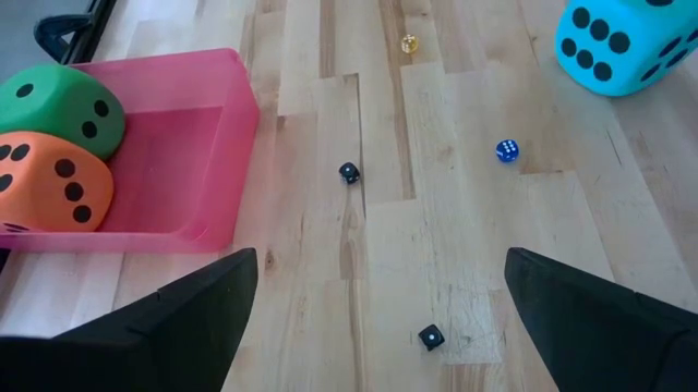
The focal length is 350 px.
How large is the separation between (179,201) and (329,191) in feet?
0.491

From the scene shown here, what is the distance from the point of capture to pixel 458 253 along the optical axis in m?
0.274

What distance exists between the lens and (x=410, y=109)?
1.125 feet

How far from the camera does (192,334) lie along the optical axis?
71 millimetres

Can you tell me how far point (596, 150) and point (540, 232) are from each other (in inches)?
3.56

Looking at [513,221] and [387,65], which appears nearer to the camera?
[513,221]

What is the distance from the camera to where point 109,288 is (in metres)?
0.314

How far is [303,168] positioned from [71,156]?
205 millimetres

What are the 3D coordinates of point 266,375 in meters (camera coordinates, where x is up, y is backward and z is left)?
(-0.130, -0.259, 0.063)

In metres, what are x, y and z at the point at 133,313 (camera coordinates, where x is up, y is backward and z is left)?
(-0.021, -0.065, 0.041)

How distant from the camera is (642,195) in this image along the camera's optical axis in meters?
0.269

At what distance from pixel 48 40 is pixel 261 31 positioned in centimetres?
30.1

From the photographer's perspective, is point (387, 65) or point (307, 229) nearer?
point (307, 229)

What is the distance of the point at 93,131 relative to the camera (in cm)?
34.9

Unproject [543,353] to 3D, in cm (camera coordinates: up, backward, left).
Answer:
(-4.0, -9.0, -4.9)

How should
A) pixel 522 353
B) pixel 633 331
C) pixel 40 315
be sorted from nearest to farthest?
1. pixel 633 331
2. pixel 522 353
3. pixel 40 315

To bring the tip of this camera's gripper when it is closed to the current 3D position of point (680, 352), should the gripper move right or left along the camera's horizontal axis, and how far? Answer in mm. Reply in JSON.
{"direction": "right", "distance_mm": 43}

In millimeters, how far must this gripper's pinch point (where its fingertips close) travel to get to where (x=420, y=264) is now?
175

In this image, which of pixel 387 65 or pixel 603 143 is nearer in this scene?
pixel 603 143

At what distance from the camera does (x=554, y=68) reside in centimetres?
33.5

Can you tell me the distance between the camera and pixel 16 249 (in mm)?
348

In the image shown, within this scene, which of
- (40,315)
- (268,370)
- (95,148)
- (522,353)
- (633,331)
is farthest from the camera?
(95,148)

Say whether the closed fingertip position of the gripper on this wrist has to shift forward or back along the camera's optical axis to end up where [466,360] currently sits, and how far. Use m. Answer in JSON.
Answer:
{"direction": "forward", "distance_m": 0.131}

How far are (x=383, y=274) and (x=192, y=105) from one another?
0.927 feet

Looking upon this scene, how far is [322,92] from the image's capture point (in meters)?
0.372

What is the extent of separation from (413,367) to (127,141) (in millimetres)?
374

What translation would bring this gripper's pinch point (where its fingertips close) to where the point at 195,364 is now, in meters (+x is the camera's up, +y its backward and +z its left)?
(-0.015, 0.037, 0.042)
